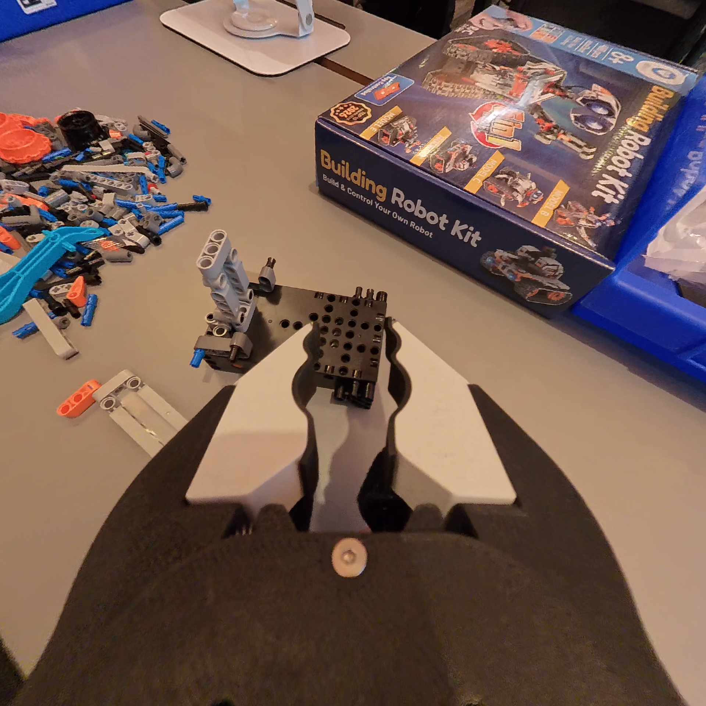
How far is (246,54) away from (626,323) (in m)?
0.50

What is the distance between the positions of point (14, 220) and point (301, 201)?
215mm

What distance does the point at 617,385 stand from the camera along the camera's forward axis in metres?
0.20

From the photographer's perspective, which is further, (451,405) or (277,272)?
(277,272)

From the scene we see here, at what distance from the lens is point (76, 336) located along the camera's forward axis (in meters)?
0.20

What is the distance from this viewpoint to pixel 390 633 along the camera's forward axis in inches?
1.64

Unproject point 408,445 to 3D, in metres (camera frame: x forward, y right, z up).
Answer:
(0.074, 0.014, -0.023)

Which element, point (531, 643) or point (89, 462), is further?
point (89, 462)

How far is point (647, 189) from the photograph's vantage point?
0.20m

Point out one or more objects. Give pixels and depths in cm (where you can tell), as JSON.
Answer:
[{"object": "grey upright beam", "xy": [225, 278], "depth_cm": 14.2}, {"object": "black perforated block", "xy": [343, 340], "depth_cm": 17.5}, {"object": "blue bin", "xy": [668, 286]}, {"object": "dark blue kit box", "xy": [496, 172], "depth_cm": 20.0}, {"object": "loose grey beam", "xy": [134, 409], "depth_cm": 17.8}]

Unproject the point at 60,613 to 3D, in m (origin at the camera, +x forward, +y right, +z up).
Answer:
(0.135, -0.134, -0.119)

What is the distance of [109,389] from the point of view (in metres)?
0.17

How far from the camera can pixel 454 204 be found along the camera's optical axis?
0.646 feet

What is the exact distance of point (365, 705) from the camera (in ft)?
0.12

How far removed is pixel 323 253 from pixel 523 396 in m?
0.18

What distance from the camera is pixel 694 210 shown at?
0.23 m

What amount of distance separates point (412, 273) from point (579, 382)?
139mm

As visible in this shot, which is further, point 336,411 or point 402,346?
point 336,411
